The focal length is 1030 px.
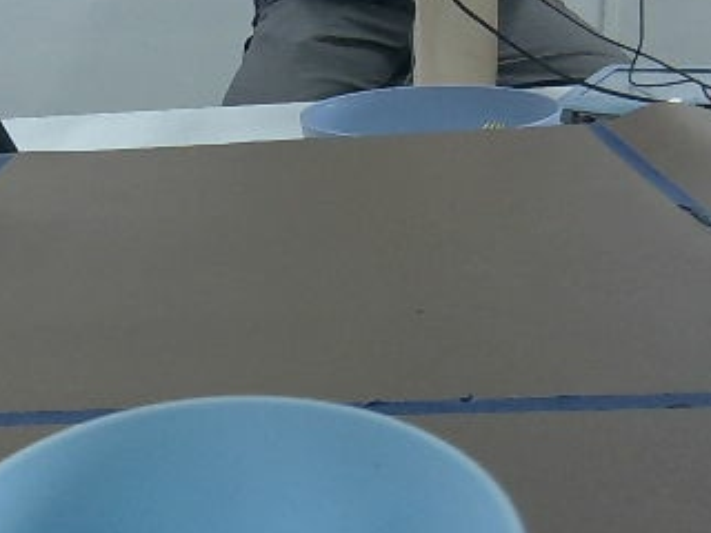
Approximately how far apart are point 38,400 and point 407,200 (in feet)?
0.882

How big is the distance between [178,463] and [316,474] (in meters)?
0.022

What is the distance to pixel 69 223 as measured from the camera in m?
0.555

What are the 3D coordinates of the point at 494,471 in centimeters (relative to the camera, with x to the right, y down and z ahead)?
(4.0, 6.0, 30.3)

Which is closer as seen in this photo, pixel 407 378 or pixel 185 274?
pixel 407 378

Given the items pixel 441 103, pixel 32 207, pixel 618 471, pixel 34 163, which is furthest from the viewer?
pixel 441 103

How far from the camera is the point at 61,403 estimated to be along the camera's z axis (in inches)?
13.77

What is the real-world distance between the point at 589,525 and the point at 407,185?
0.339 metres

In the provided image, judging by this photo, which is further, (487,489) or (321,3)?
(321,3)

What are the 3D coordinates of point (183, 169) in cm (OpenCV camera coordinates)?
(-10.9, -6.2, 65.4)

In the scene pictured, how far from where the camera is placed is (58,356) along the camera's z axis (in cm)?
38.7

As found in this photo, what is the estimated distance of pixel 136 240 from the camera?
521 mm

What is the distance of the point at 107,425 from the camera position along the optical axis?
0.152 meters

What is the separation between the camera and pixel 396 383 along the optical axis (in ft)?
1.181

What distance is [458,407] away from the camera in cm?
34.1

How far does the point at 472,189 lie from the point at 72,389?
29.2cm

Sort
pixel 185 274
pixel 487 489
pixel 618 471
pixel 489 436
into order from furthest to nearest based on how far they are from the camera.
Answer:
pixel 185 274 → pixel 489 436 → pixel 618 471 → pixel 487 489

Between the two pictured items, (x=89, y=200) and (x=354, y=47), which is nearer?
(x=89, y=200)

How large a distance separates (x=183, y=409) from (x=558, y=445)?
18.5 centimetres

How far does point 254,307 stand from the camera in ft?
1.413

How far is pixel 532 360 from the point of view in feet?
1.231

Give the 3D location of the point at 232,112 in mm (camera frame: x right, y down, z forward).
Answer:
(-162, -202, 1362)

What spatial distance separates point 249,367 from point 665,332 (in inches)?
6.04
